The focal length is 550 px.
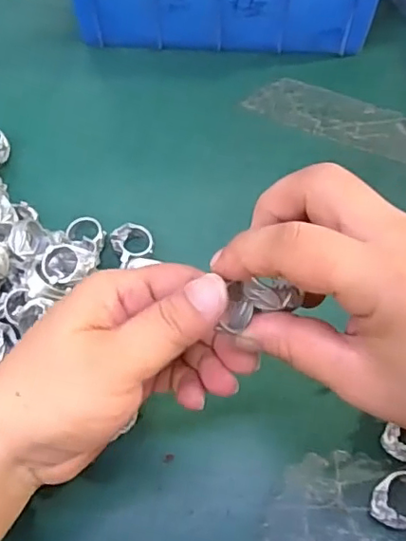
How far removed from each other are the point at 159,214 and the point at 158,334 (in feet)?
0.568

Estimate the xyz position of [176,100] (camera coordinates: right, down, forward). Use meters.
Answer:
(-0.020, -0.129, 0.409)

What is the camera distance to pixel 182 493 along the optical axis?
0.297 meters

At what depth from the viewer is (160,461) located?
303mm

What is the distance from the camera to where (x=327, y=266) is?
0.186 meters

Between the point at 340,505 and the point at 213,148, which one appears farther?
the point at 213,148

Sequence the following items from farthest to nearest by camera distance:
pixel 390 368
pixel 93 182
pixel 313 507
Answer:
pixel 93 182
pixel 313 507
pixel 390 368

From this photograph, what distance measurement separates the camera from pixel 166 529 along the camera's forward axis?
0.955 feet

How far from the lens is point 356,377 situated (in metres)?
0.206

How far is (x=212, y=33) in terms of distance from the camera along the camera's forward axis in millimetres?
409

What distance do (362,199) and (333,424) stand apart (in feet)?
0.503

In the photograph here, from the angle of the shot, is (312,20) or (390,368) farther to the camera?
(312,20)

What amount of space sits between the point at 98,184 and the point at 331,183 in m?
0.212

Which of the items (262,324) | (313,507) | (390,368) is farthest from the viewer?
(313,507)

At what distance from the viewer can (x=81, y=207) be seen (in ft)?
1.214

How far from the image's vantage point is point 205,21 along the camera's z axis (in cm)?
39.9

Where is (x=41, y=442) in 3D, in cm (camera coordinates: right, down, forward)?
(-5.9, 6.2, 20.2)

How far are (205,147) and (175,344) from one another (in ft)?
0.703

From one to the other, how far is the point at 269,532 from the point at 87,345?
0.511 ft

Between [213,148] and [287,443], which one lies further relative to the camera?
[213,148]

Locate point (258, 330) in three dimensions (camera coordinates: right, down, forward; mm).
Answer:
(22, 24, 227)

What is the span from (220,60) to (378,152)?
14.2cm

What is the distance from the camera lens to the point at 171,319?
210 mm
